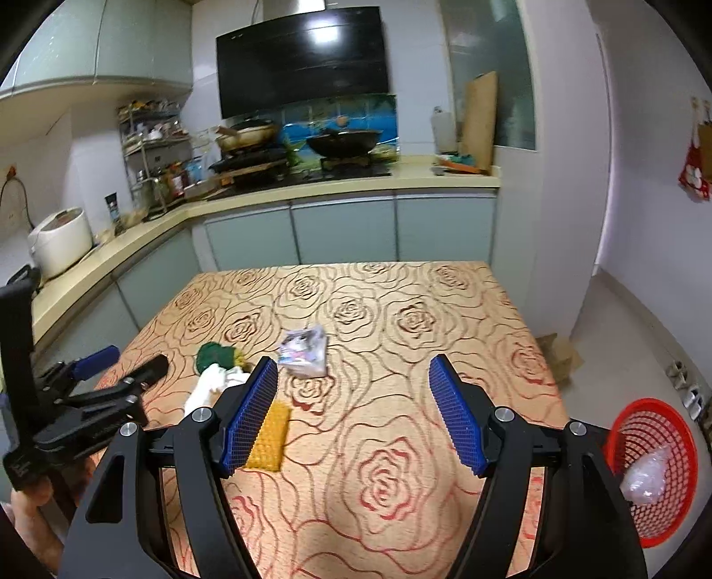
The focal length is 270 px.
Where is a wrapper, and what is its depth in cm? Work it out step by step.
Pixel: (305, 350)
Endpoints: (277, 351), (326, 351)
Size in pixels = 326 - 277 = 49 px
Real size ~ 5.8 cm
Distance = focal length * real size / size in pixels = 270 * 5.8 / 49 = 32.0 cm
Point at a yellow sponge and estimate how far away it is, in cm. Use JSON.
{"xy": [269, 434], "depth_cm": 22.1}
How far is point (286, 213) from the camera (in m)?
0.918
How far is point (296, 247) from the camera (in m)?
0.988
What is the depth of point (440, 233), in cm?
94.5
